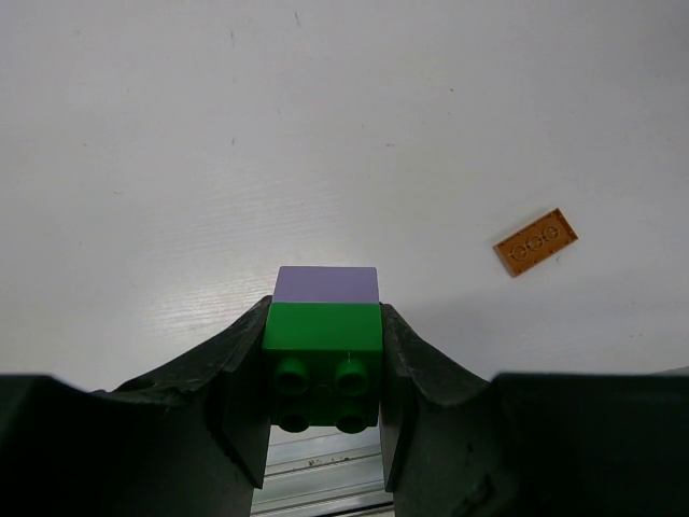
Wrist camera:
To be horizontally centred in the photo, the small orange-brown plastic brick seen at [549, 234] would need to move left.
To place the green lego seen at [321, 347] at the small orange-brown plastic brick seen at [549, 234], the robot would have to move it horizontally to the right in the image.
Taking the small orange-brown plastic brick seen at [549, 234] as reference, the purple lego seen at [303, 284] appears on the left side in the photo.
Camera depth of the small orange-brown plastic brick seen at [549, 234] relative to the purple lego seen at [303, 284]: farther.
